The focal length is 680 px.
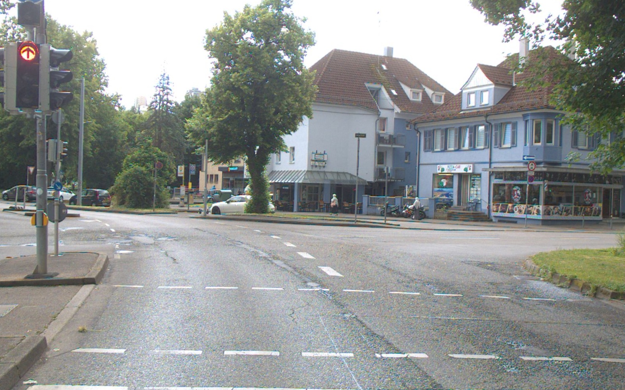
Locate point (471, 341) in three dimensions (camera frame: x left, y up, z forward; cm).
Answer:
(-167, -147, 716)

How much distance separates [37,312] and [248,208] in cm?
3082

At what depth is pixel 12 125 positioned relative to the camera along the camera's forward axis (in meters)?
68.8

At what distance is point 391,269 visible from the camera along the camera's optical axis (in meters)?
13.7

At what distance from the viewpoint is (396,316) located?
8.38 m

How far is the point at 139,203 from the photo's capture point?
43.2 metres

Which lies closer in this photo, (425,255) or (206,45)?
(425,255)

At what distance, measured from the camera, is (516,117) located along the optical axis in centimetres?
4576

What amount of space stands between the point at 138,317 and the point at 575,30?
13467 millimetres

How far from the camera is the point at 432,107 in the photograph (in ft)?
206

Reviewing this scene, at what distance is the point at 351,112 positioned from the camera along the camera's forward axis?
58.2 m

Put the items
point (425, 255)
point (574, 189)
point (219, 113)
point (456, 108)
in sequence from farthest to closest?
point (456, 108) > point (574, 189) > point (219, 113) > point (425, 255)

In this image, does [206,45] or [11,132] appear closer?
[206,45]

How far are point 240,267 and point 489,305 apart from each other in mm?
5225

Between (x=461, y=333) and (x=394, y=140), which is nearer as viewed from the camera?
(x=461, y=333)

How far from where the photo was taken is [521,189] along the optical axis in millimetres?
45211

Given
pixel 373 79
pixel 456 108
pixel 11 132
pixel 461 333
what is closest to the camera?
pixel 461 333

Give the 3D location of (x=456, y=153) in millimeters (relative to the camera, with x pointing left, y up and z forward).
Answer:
(-10833, 2980, 51202)

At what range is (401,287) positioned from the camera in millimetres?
10934

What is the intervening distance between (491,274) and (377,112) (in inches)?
1778

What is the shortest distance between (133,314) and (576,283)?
7889mm

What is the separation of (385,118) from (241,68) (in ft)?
96.1

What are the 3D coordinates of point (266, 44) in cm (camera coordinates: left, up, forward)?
(239, 755, 3550)
